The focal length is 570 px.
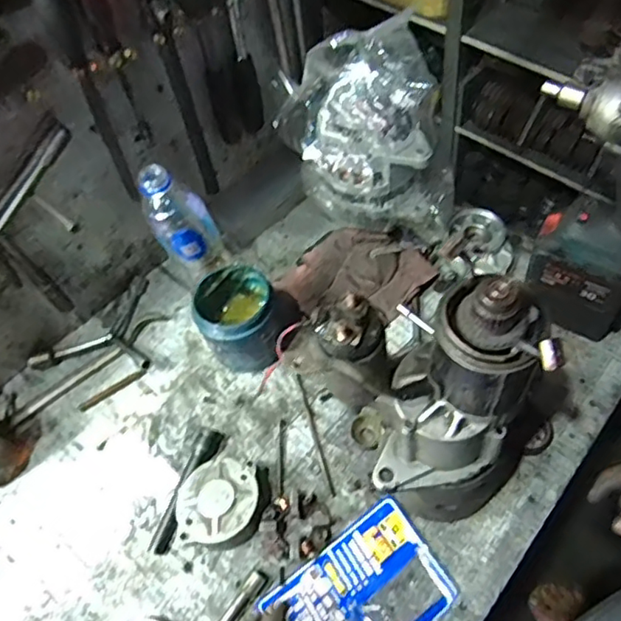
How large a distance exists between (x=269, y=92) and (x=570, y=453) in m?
0.58

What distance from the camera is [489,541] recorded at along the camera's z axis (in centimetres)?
57.3

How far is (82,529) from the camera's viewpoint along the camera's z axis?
2.135 ft

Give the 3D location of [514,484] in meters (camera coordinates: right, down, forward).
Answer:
(0.220, 0.184, 0.598)

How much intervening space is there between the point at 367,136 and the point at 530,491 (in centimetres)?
43.7

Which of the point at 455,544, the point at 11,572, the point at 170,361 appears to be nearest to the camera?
the point at 455,544

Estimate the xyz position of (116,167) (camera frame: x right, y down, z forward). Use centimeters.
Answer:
(-21.0, -16.2, 67.4)

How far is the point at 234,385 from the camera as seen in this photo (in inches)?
28.11

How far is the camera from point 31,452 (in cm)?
70.7

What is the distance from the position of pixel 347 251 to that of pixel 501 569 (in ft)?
1.36

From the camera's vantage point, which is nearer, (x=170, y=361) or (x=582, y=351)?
(x=582, y=351)

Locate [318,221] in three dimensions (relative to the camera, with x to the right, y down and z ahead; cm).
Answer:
(1.7, -13.1, 83.6)

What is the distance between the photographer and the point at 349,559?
58.9 centimetres

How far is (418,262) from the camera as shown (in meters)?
0.75

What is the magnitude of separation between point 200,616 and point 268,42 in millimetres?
638

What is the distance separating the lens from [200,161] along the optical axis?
2.424 feet

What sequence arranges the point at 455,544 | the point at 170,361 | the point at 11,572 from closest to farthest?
1. the point at 455,544
2. the point at 11,572
3. the point at 170,361

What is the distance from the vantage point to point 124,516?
2.134 ft

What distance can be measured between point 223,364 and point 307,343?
0.32 m

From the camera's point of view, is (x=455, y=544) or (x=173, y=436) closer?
(x=455, y=544)

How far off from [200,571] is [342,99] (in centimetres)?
51.9

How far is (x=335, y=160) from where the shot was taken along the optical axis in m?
0.70
